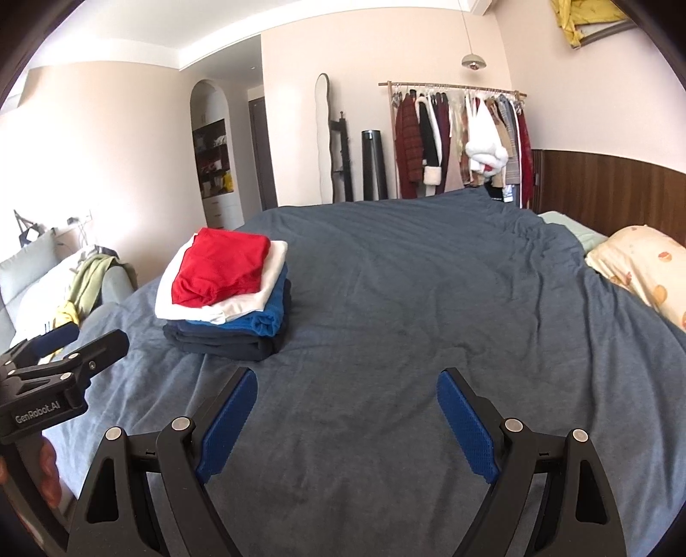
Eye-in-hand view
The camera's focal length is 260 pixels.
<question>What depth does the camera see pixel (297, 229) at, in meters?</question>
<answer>Around 1.158 meters.</answer>
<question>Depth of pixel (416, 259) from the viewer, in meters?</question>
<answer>Its depth is about 0.741 meters.</answer>
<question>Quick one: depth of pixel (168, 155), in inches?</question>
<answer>The camera is 72.7 inches from pixel (168, 155).</answer>
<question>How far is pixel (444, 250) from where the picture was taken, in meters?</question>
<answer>I'd estimate 0.787 meters.</answer>
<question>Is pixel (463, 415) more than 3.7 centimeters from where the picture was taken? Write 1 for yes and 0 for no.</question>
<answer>1</answer>
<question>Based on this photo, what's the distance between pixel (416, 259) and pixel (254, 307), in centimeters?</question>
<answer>Roughly 50.5 centimeters.</answer>
